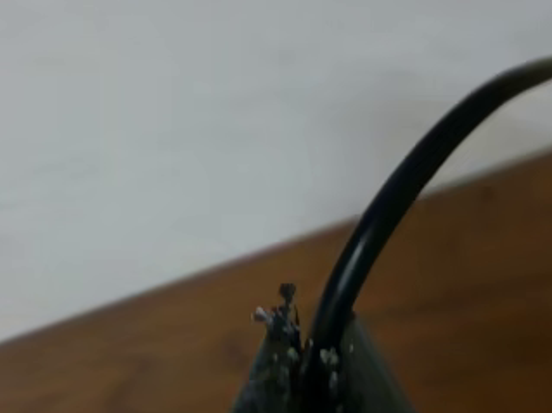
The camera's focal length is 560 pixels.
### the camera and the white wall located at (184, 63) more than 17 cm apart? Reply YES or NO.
YES

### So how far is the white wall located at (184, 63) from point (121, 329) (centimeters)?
23.0 cm

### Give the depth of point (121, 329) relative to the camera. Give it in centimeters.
46.6 cm

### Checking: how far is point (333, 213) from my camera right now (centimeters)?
48.0 cm

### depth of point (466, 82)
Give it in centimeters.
41.8 cm

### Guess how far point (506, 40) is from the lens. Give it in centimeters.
39.8 cm

